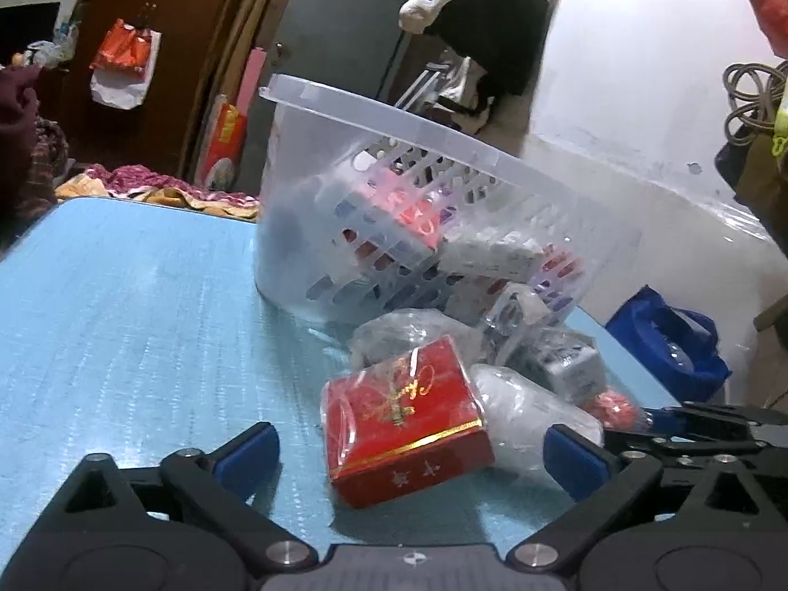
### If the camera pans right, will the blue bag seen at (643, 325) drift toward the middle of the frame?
Yes.

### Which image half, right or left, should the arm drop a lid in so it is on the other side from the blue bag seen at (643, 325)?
Left.

